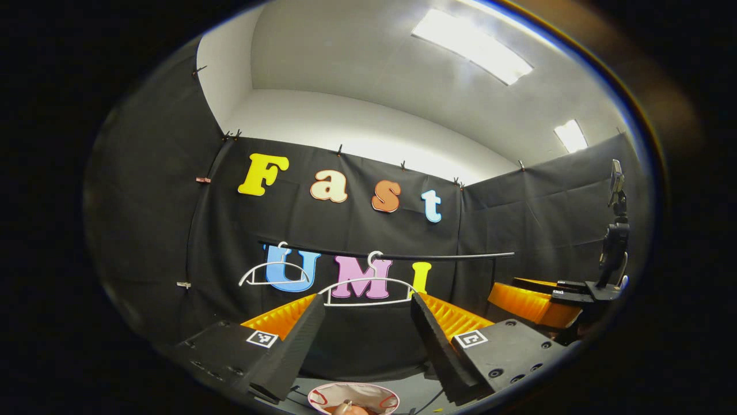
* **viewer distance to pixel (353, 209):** 46.8 inches
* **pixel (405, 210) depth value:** 50.5 inches
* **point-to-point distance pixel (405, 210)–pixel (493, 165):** 83.0 inches
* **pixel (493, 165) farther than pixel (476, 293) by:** 50.1 inches
